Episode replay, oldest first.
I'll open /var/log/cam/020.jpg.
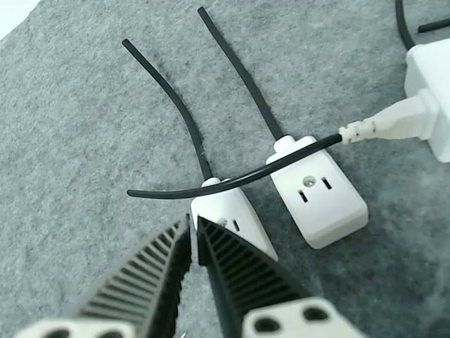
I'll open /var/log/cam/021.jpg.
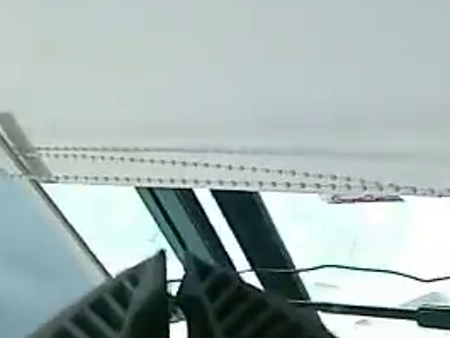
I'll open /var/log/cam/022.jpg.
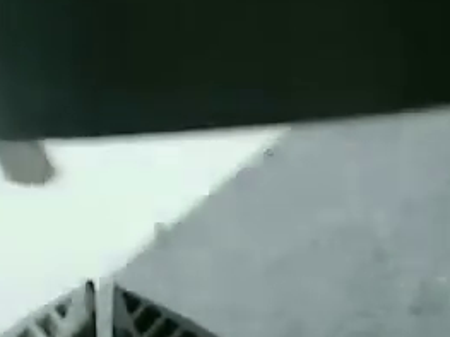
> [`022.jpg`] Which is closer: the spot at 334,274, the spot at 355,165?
spot at 334,274
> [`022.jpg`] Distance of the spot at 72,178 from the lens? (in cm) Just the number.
58.2
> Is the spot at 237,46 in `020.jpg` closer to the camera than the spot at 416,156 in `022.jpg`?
yep
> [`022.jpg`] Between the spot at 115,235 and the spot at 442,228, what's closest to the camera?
spot at 442,228
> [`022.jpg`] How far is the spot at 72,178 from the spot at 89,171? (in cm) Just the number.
1.7
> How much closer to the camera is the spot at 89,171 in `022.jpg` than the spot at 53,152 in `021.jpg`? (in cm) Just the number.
14.6
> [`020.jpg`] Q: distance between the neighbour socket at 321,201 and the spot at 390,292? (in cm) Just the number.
4.8
